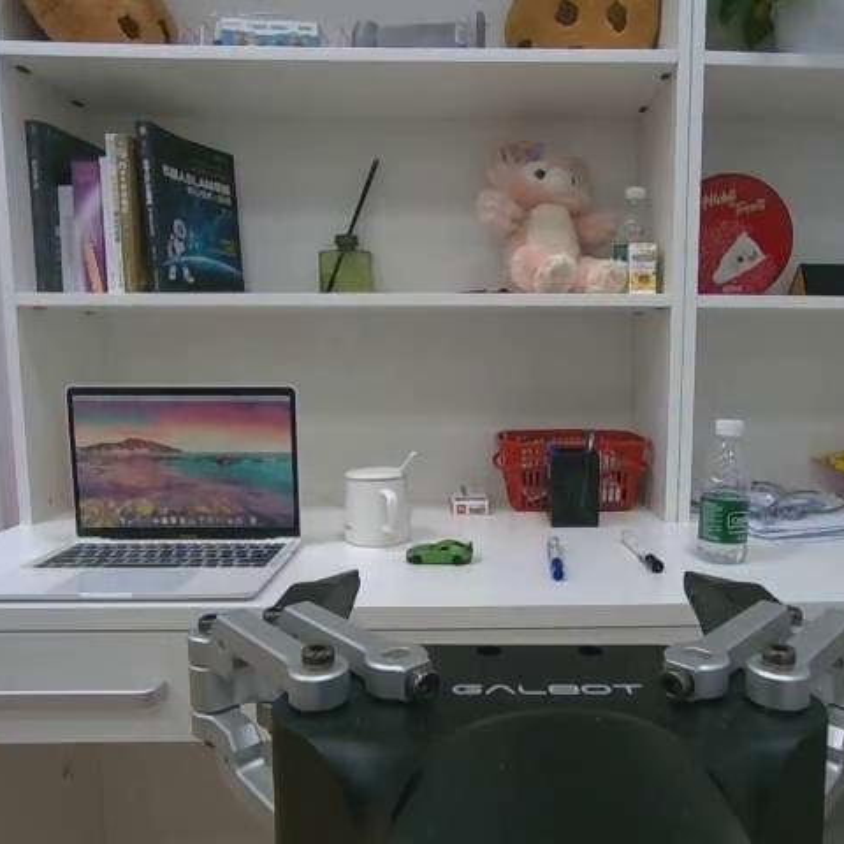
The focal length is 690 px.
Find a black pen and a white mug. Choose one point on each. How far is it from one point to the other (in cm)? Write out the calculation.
Black pen: at (628, 537), depth ≈ 93.5 cm
White mug: at (378, 510), depth ≈ 90.3 cm
Difference in the image plane ≈ 33.6 cm
Depth difference = 93.5 - 90.3 = 3.2 cm
Straight-line distance = √(difference in the image plane² + depth difference²) = √(33.6² + 3.2²) = 33.8 cm
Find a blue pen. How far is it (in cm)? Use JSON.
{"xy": [554, 544], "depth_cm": 89.5}
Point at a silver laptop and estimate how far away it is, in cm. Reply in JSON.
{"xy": [183, 473], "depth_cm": 89.9}
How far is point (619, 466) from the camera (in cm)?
110.1
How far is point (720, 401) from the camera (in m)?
1.263
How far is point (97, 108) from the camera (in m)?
1.152
